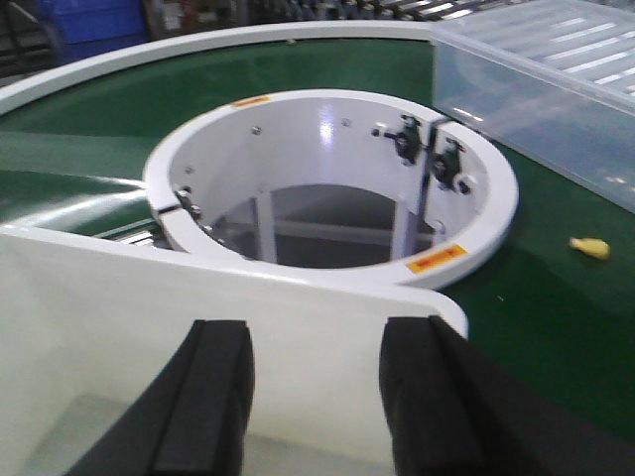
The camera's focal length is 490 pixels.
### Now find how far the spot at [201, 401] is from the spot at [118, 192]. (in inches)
Approximately 34.2 inches.

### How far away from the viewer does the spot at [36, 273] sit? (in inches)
Approximately 17.0 inches.

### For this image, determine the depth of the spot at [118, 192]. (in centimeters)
Approximately 88.6 centimeters.

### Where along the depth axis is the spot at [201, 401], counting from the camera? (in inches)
Approximately 3.5 inches.

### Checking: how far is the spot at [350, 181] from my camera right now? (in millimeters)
Approximately 1129 millimeters.

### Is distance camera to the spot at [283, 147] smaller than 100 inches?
Yep.

